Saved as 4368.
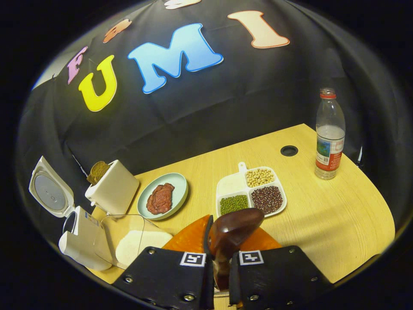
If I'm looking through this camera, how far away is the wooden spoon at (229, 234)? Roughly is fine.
The z-distance from the camera to the wooden spoon at (229, 234) is 7 centimeters.
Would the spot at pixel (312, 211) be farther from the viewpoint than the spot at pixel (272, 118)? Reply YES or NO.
NO
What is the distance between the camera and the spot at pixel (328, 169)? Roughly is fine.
The estimated depth of the spot at pixel (328, 169) from the camera is 19 centimeters.
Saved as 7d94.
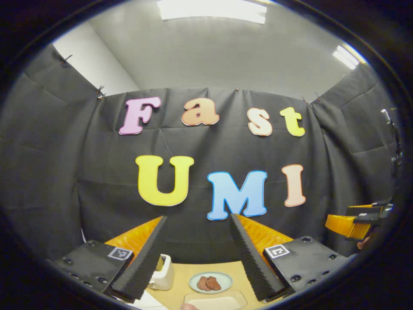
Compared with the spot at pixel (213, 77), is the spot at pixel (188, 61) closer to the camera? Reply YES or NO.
YES
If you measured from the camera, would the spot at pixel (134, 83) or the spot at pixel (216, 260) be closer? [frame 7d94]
The spot at pixel (134, 83) and the spot at pixel (216, 260) differ in depth, and the closer of them is the spot at pixel (216, 260).
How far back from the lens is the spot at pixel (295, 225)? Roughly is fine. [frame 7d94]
The spot at pixel (295, 225) sits 66 centimeters from the camera.
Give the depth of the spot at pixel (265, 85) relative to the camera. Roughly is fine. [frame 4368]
The spot at pixel (265, 85) lies at roughly 37 centimeters from the camera.
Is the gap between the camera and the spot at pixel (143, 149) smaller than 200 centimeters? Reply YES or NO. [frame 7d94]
YES
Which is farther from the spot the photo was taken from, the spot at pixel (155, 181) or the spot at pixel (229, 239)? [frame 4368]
From the camera's viewpoint, the farther of the spot at pixel (155, 181) and the spot at pixel (229, 239) is the spot at pixel (155, 181).
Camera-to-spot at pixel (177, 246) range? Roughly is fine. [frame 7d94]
From where the picture was taken, the spot at pixel (177, 246) is about 65 centimeters away.
